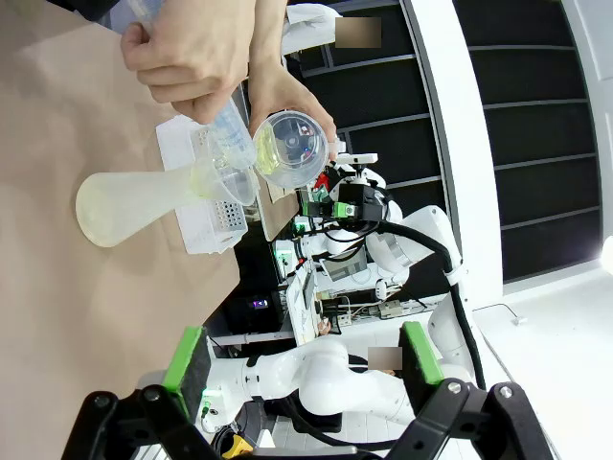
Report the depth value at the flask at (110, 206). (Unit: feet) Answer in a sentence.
Its depth is about 1.3 feet.
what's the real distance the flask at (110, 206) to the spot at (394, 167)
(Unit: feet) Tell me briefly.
Straight line: 14.6 feet.
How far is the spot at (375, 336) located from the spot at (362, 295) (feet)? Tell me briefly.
Around 2.1 feet, point to point.
